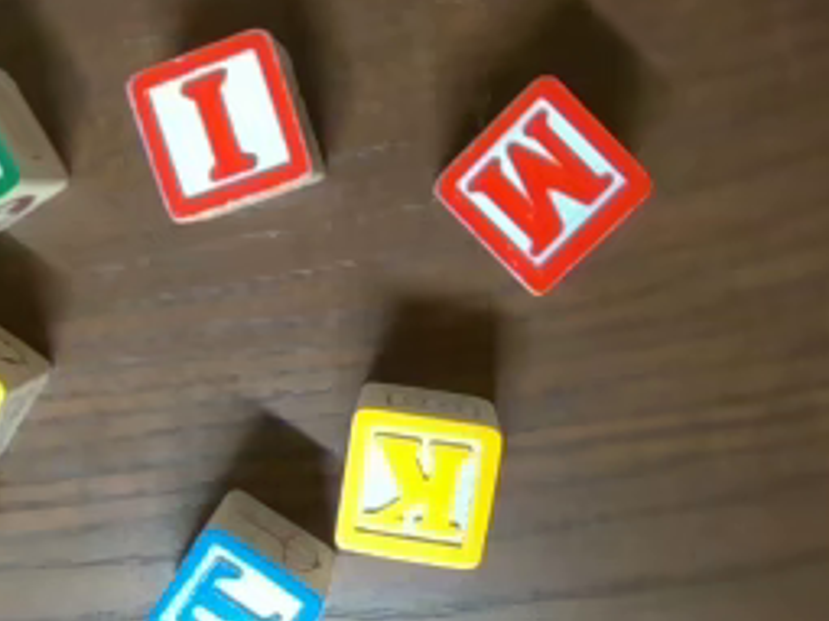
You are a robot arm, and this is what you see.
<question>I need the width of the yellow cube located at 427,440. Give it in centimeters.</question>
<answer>about 3.0cm</answer>
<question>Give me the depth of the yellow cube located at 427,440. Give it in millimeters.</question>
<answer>about 211mm</answer>
